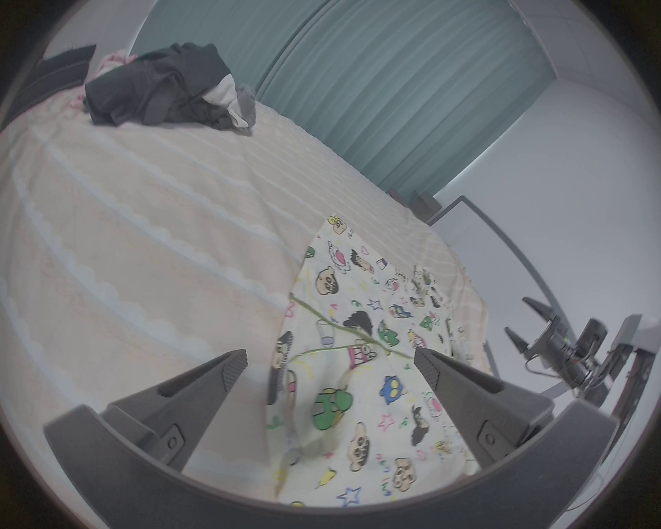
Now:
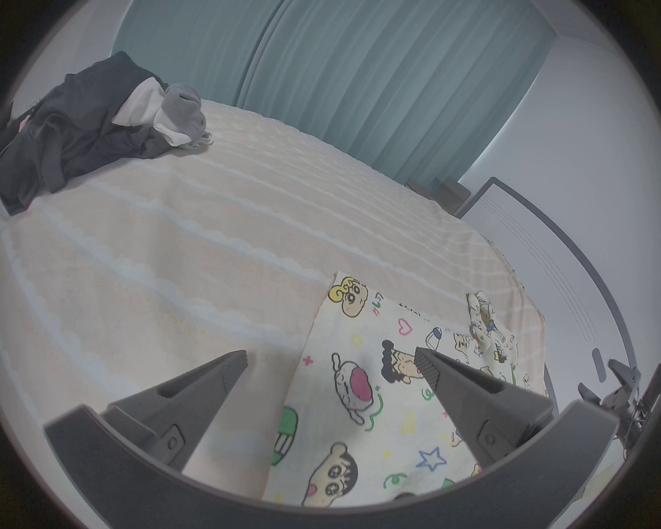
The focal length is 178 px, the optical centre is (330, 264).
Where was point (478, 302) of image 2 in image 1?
[422, 270]
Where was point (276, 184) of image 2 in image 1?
[297, 167]
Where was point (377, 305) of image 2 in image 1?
[350, 235]
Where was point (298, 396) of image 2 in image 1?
[314, 245]
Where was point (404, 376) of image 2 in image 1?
[362, 267]
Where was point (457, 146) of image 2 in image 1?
[437, 166]
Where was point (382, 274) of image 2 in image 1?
[355, 228]
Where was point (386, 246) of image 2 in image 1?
[360, 218]
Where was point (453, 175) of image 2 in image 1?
[430, 190]
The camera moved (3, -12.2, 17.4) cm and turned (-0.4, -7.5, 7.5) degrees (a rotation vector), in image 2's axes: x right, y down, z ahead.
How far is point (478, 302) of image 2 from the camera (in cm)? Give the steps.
Match in image 1: (422, 270)
Lens distortion: too large to triangulate
Depth by eye ≈ 34.7 cm
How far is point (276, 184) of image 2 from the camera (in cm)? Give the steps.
Match in image 1: (297, 167)
Lens distortion: too large to triangulate
Depth by eye ≈ 29.4 cm
